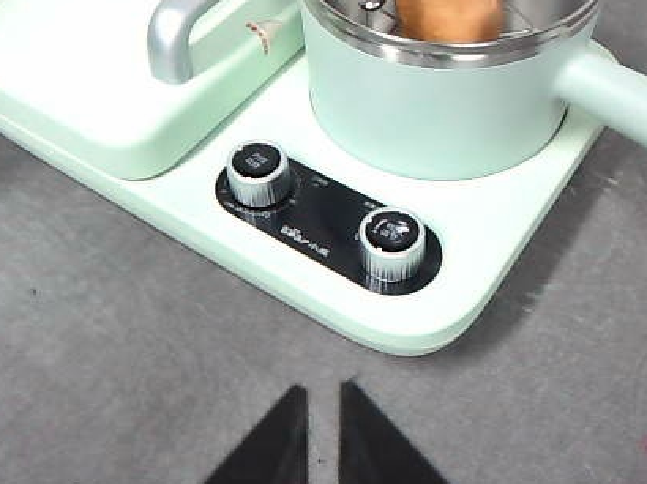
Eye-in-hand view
How far does the point at pixel column 441, row 98 lie from the point of view of this shot (centimetres)? Use a full sentence.
=> The range from the camera to the point at pixel column 441, row 98 is 34.1 centimetres.
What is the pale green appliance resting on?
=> A grey surface
Give me the depth of the spot at column 513, row 469. (Unit: centimetres) Use a full sentence.
=> The range from the camera to the spot at column 513, row 469 is 34.6 centimetres.
the depth at the grey worktop at pixel column 10, row 336 (centimetres)? Use a full sentence.
=> Along the camera's viewing axis, the grey worktop at pixel column 10, row 336 is 40.4 centimetres out.
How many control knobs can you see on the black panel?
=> Two
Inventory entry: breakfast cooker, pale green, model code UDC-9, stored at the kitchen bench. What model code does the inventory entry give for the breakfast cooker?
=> UDC-9
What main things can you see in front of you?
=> A pale green cooking appliance, a pot with a handle, control knobs and a grey surface
